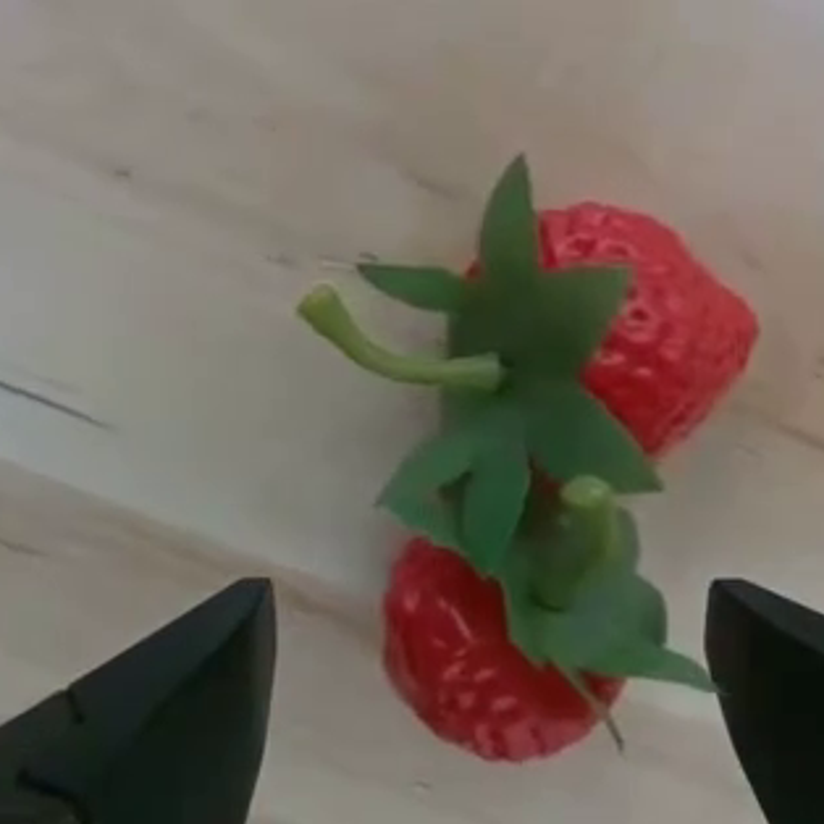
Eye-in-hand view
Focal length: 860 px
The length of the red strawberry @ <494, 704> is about 0.028 metres.
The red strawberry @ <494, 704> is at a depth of 0.098 metres.
